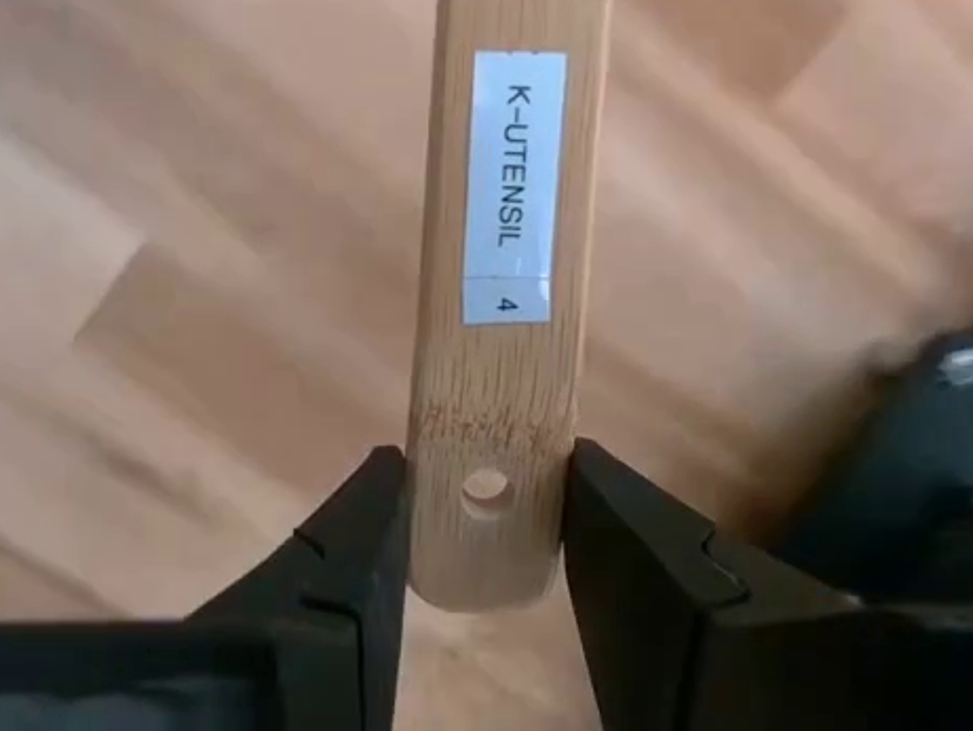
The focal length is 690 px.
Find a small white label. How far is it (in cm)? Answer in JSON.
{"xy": [518, 77], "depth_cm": 8.8}
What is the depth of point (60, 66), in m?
0.174
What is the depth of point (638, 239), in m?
0.191
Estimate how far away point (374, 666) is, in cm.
6.9
